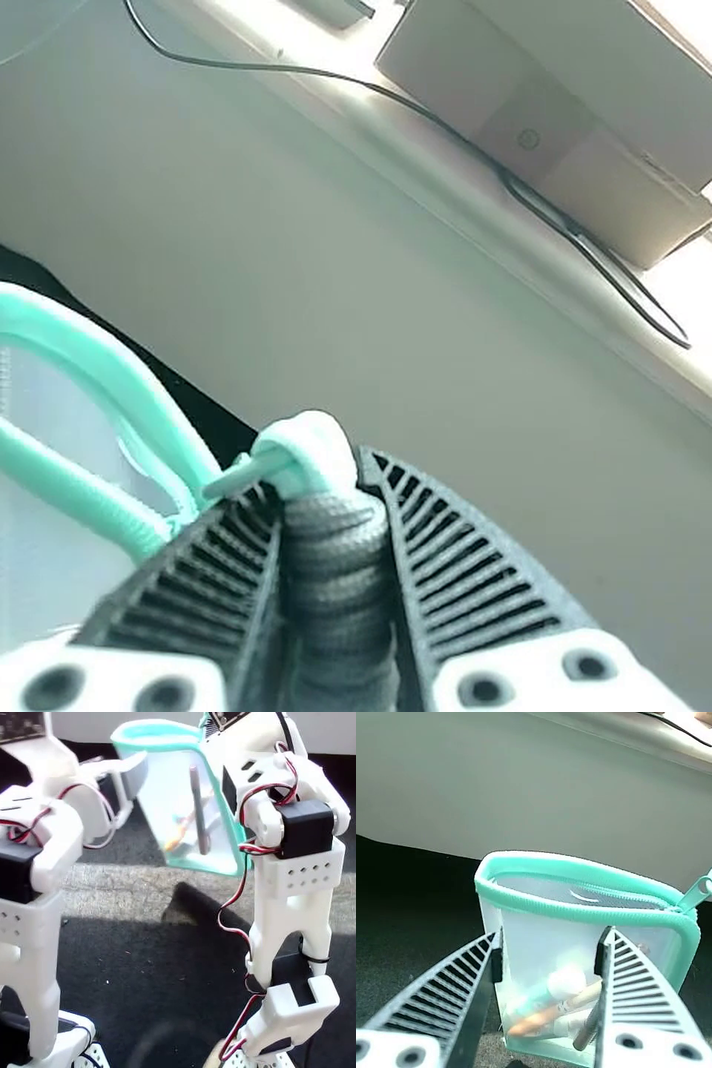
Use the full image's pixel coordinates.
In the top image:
* **lens-to-pixel (666, 96) distance:** 31.3 cm
* **distance between pixel (536, 272) and pixel (376, 58):** 14.4 cm
* **lens-to-pixel (661, 518) distance:** 40.1 cm
